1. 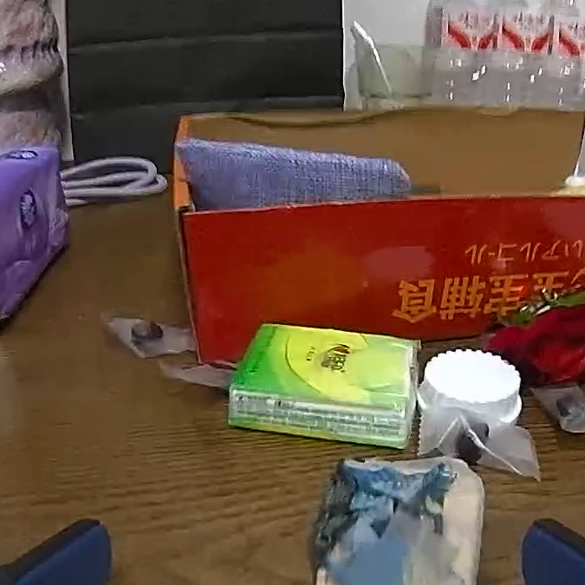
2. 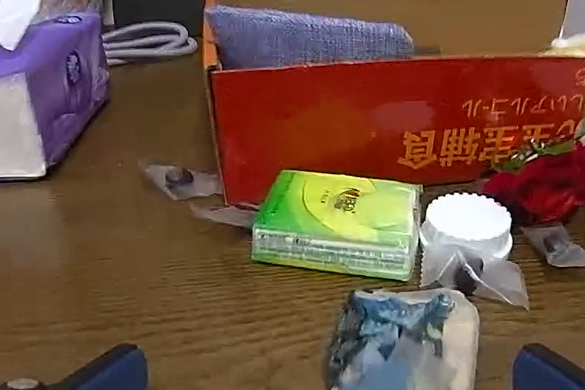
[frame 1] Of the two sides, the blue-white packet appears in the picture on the right.
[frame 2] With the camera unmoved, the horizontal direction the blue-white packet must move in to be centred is left.
